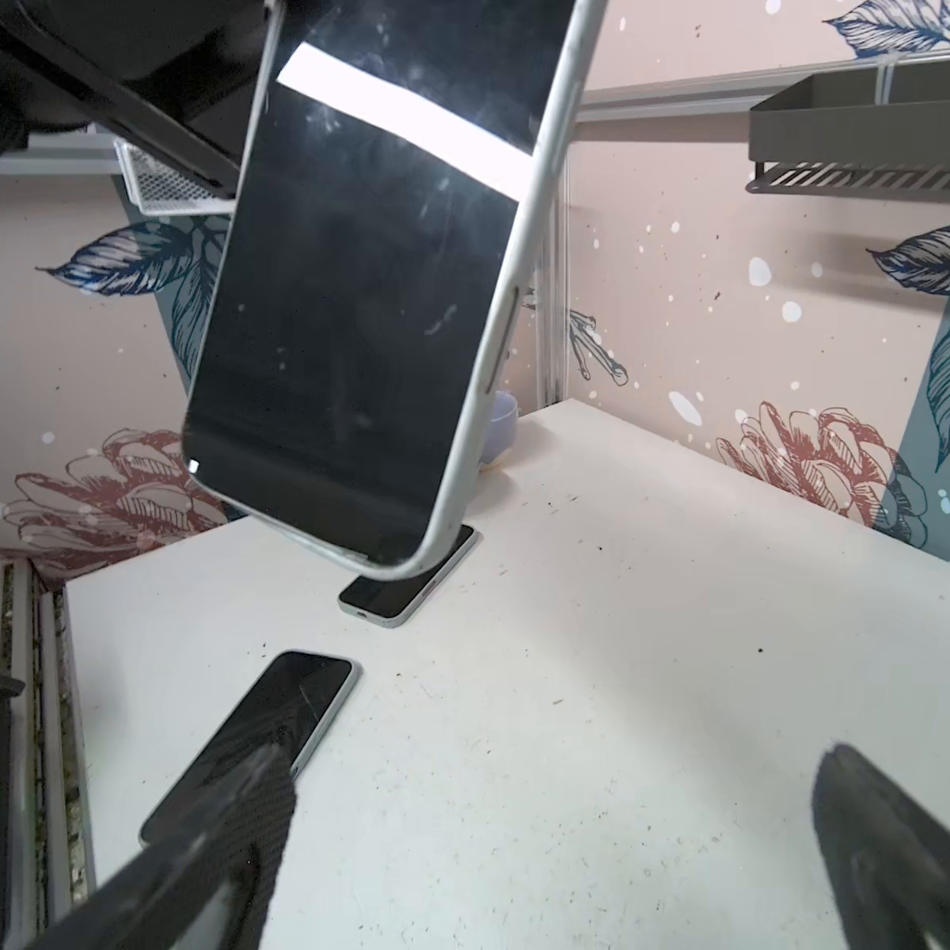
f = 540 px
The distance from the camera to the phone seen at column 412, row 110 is eleven centimetres.
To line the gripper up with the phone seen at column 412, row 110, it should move three centimetres to the left and ten centimetres up.
